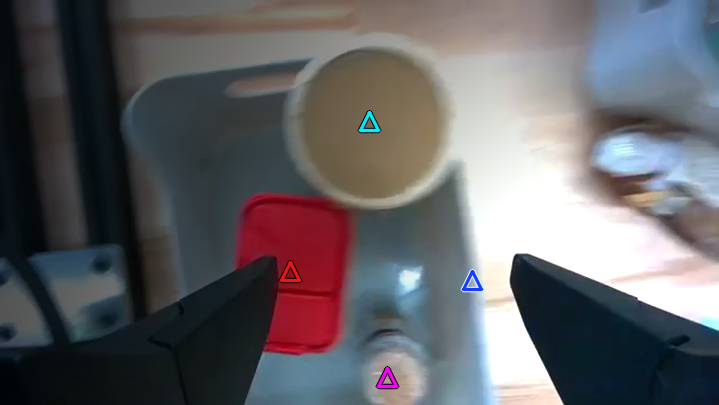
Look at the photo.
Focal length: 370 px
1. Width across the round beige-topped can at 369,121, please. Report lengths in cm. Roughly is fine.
6
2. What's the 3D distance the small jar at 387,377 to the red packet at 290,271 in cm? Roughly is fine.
8
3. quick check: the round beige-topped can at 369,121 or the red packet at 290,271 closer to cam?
round beige-topped can
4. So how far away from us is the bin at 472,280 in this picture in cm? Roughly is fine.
17
